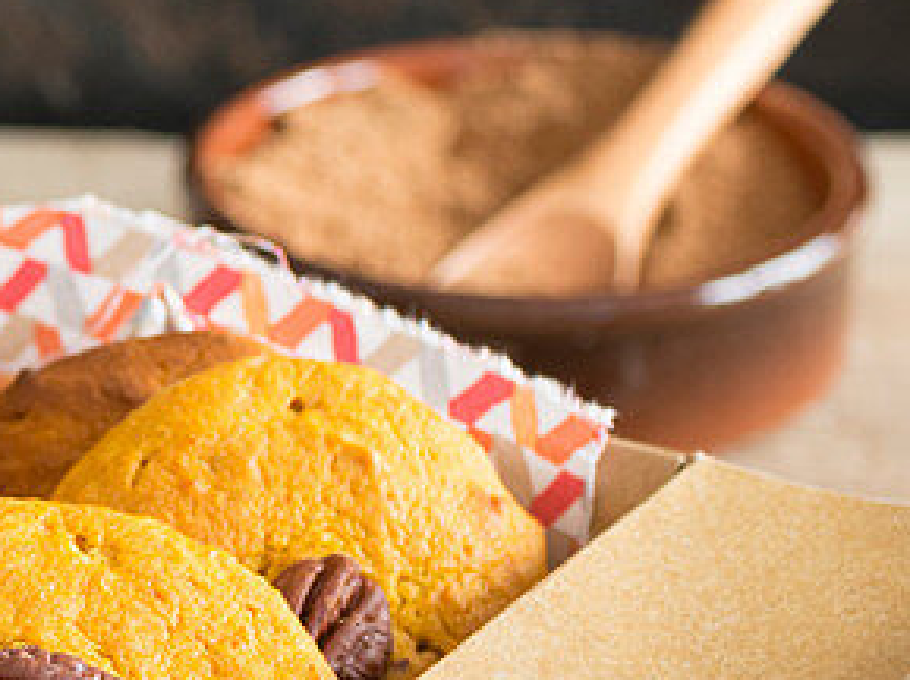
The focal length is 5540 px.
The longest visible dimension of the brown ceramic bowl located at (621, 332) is one hundred four millimetres.
